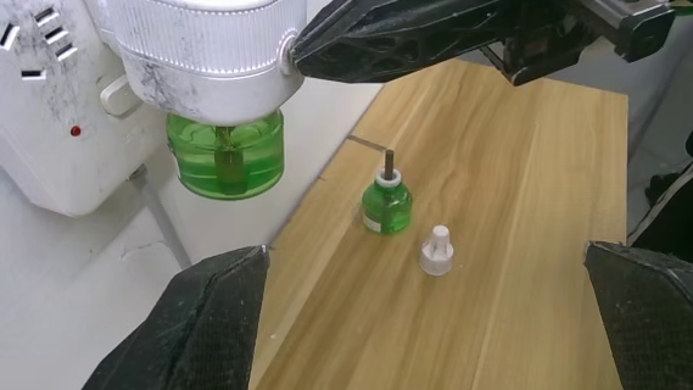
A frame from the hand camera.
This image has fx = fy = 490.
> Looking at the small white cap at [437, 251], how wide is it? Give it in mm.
About 26 mm
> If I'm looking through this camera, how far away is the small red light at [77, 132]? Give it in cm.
About 16.9 cm
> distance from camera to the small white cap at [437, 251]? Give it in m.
About 0.377 m
